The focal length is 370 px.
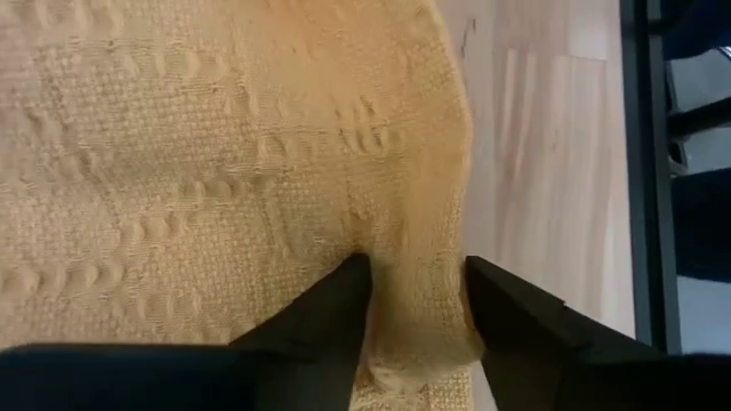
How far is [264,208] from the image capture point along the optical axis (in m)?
0.102

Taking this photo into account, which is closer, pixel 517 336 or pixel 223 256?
pixel 517 336

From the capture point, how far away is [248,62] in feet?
0.331

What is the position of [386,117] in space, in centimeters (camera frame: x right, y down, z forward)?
(0.5, -2.6, 10.5)

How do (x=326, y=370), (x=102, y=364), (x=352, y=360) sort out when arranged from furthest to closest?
(x=352, y=360), (x=326, y=370), (x=102, y=364)

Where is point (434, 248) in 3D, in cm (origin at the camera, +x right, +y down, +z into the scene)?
(1.7, 1.0, 9.6)

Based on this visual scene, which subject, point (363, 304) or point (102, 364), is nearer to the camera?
point (102, 364)

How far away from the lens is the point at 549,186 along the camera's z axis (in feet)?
0.374

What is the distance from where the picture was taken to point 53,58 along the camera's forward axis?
92 millimetres

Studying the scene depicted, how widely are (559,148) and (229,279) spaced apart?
0.346ft

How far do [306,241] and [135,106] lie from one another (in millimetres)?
57

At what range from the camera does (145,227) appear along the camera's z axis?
0.320 ft

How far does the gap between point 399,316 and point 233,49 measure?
85 millimetres

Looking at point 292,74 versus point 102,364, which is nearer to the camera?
point 102,364

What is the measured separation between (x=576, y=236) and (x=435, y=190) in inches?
2.01

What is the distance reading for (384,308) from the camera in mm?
100

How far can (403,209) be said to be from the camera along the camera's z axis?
103 millimetres

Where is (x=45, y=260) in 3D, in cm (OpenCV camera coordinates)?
(-8.1, 1.3, 9.2)

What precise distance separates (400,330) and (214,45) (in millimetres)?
91

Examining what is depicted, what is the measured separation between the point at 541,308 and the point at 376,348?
47 millimetres

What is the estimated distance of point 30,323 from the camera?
89mm

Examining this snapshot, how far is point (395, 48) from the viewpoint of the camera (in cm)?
10.3

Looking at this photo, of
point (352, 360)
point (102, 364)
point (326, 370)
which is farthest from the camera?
point (352, 360)
